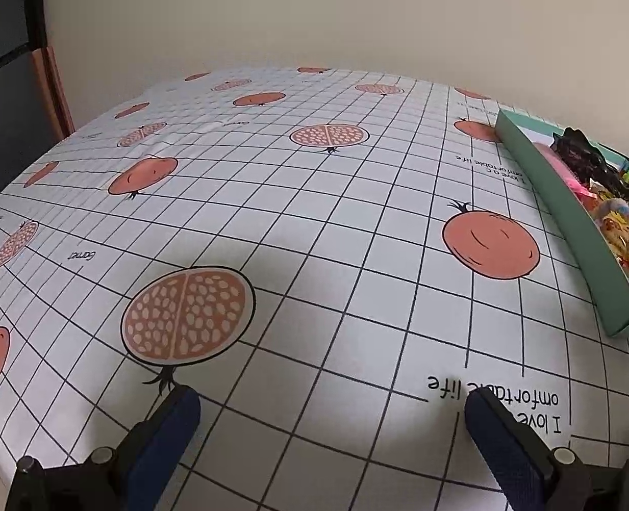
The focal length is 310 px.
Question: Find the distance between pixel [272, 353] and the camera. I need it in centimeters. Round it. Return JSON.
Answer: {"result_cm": 12}

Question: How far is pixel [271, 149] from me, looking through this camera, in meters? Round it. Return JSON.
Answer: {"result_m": 0.26}

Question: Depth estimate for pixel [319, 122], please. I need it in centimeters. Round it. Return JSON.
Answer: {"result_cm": 31}

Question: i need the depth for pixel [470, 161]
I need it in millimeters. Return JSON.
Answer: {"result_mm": 249}

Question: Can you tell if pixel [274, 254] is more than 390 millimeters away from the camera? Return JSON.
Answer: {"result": false}

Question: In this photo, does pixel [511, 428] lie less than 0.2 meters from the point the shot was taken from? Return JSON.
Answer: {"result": true}

